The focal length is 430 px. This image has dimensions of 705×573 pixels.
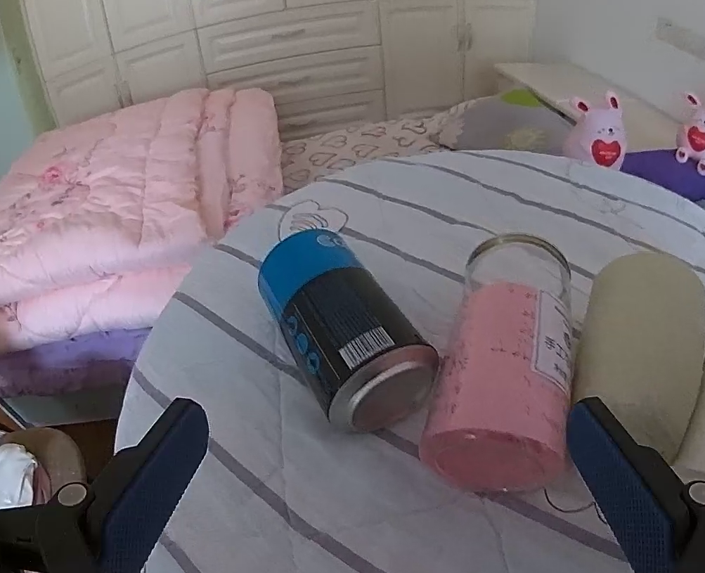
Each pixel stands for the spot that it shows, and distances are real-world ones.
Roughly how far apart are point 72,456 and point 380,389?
57.4 centimetres

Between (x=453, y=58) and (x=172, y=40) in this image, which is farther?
(x=453, y=58)

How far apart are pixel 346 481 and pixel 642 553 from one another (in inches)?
6.54

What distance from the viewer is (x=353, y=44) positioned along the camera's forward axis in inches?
66.45

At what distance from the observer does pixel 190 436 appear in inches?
3.86

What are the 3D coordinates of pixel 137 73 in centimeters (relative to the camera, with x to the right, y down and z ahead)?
(-97.1, -92.8, 158.3)

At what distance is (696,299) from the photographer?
0.18m

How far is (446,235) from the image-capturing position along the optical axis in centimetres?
34.0

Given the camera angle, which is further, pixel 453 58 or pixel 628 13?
pixel 453 58

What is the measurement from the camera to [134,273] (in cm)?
73.9

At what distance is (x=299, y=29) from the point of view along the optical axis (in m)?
1.61

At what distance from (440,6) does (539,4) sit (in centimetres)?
50.3

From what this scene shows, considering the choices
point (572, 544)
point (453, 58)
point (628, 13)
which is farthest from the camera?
point (453, 58)

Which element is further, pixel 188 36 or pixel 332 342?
pixel 188 36

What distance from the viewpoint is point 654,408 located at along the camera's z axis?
154mm

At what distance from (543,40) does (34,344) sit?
2242 millimetres

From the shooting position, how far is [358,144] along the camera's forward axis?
1.44 meters

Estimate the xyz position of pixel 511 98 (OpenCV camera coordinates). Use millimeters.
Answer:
(500, -601, 1227)

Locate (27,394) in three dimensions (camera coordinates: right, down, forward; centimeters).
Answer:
(-82.0, 27.0, 83.4)

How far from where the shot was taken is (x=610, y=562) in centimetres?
14.9

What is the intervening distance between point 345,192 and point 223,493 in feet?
0.93

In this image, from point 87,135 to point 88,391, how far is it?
79.9cm

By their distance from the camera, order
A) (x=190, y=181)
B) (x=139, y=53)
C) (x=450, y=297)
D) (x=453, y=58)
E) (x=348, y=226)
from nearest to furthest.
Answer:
(x=450, y=297)
(x=348, y=226)
(x=190, y=181)
(x=139, y=53)
(x=453, y=58)
